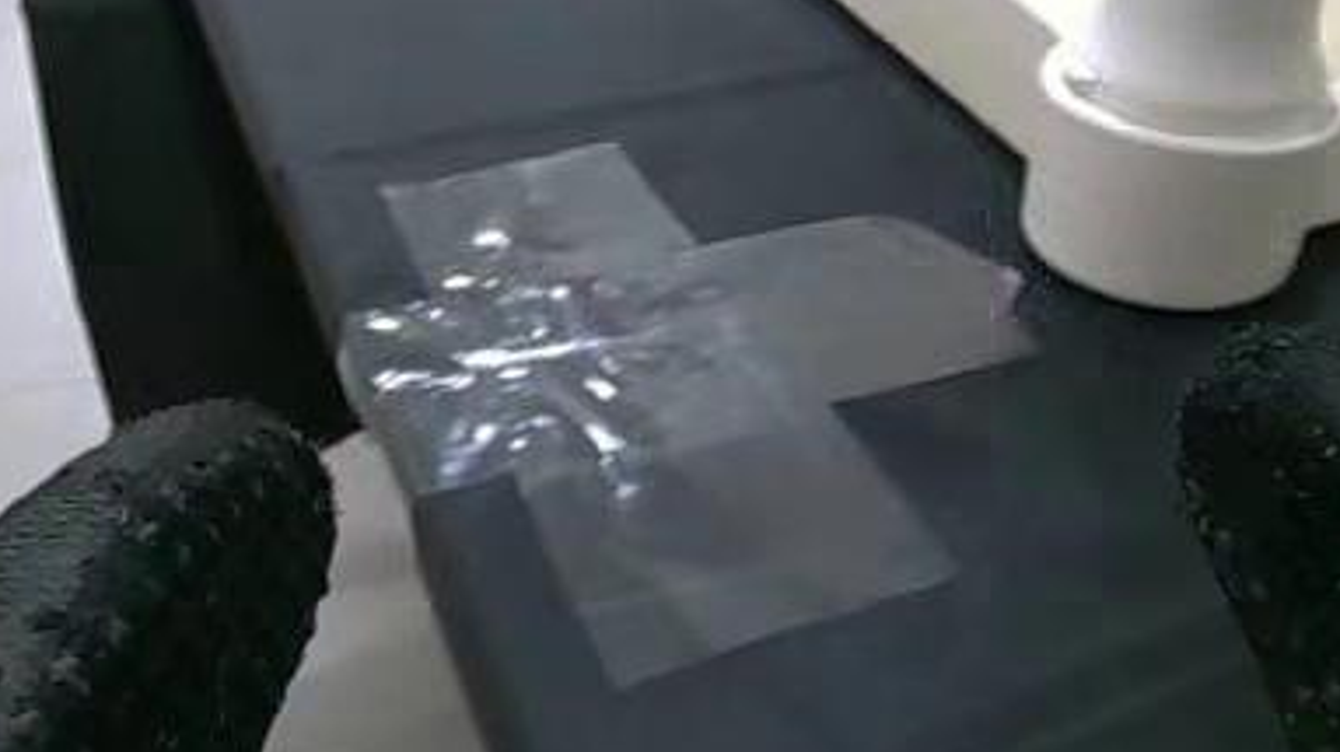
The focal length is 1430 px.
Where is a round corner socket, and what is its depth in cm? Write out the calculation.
Location: (1163, 218)
Opposite edges: (1031, 164), (1313, 218)
Apparent span = sqrt((1313 - 1031)**2 + (218 - 164)**2) = 287 px
Physical span ~ 5.3 cm
Depth = focal length * physical span / apparent span = 1430 * 5.3 / 287 = 26.4 cm
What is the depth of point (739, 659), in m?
0.198
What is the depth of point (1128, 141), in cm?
25.9
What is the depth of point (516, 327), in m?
0.269
